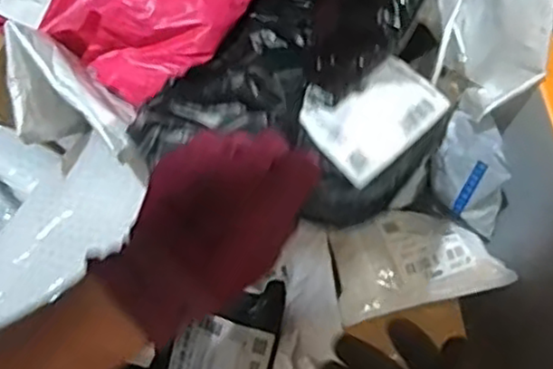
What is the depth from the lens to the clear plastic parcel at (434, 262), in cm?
71.1
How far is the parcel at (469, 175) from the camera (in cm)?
67.7
